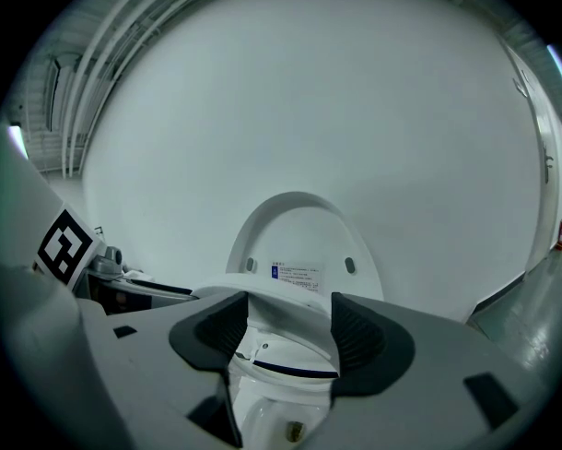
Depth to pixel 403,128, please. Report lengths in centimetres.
Maybe 27.1 cm.
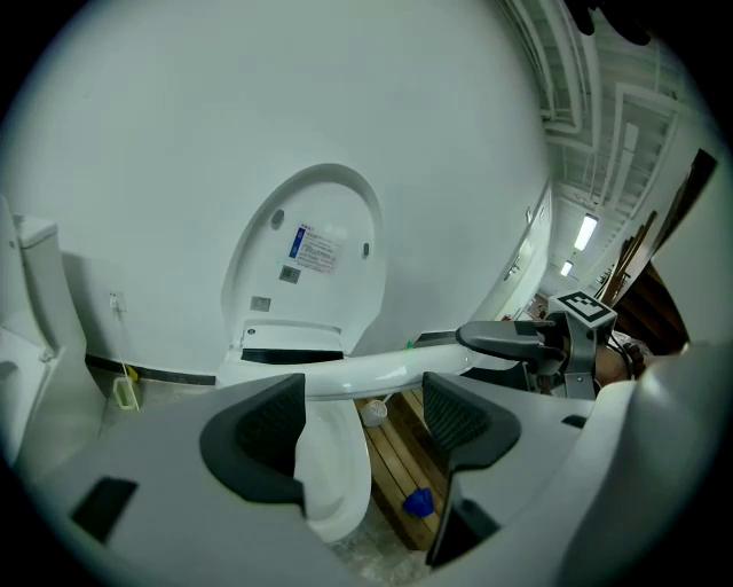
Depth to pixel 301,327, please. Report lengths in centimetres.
Maybe 52.3 cm.
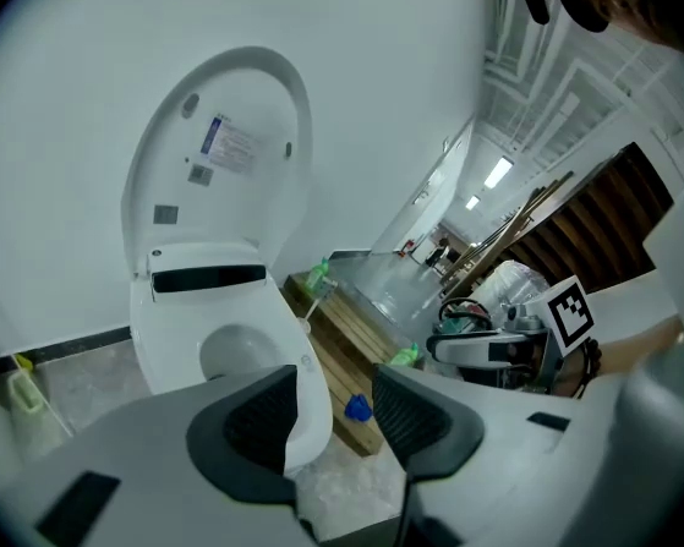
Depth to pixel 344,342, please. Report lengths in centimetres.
Maybe 103.7 cm.
